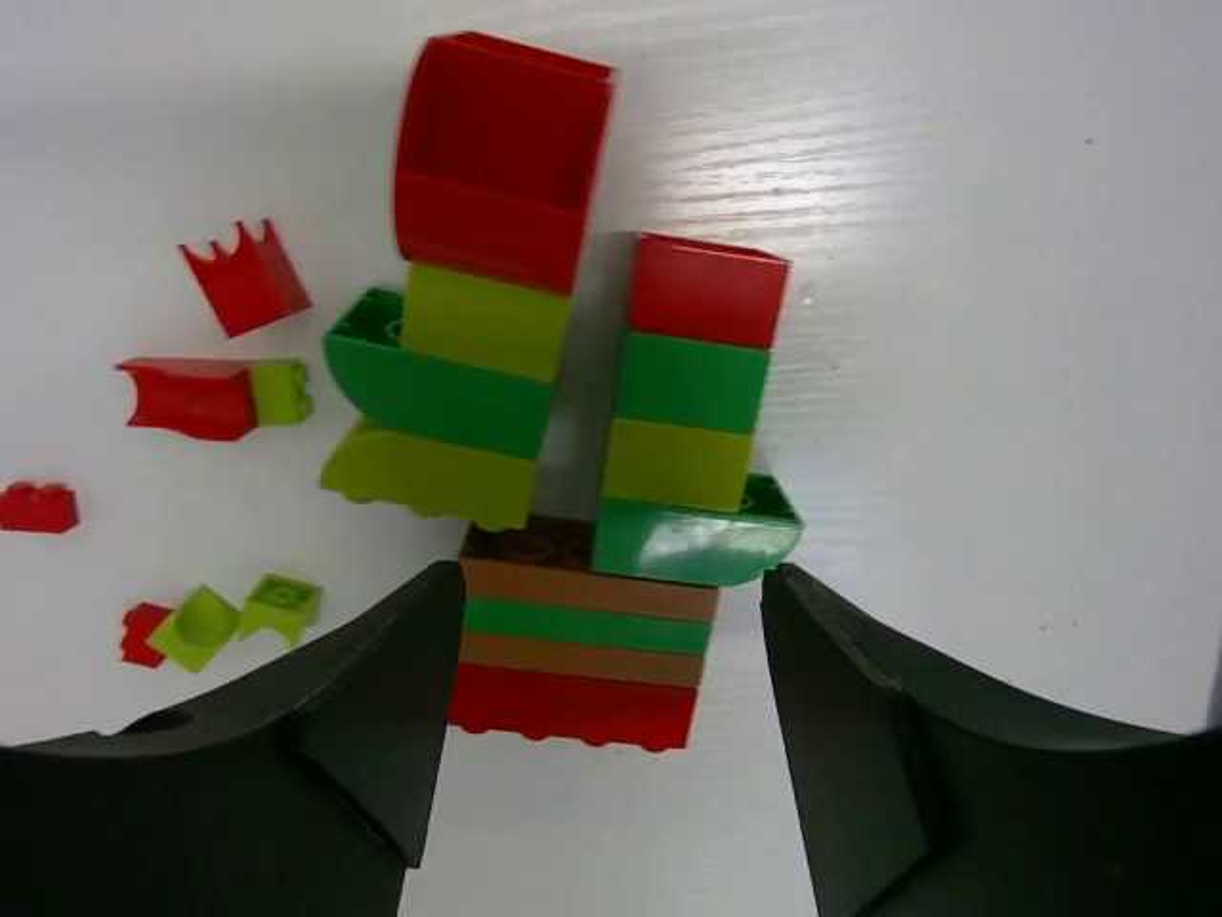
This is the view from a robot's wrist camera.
Question: Turn the image a quarter turn anticlockwise: which of the lego block seen at (503, 128) or the green lego seen at (201, 625) is then nearer the right-hand edge?
Answer: the green lego

Question: If the lime brick seen at (468, 319) started tipping sideways toward the green brick seen at (676, 381), which side of the lime brick seen at (468, 319), left or right as the camera sees it, would need a brace?
Answer: right

Question: If the green lego seen at (201, 625) were turned to face away from the lime brick seen at (468, 319), which way would it face in the image, left or right?
Answer: left

Question: If this camera image were flipped horizontally once, which side of the green lego seen at (201, 625) would the lego block seen at (503, 128) be on: right or left?
Answer: left

Question: Once the picture is rotated 180 degrees, which would have the smaller top-origin y pixel value, the lego block seen at (503, 128) or the lime brick seen at (468, 319)?
Answer: the lime brick

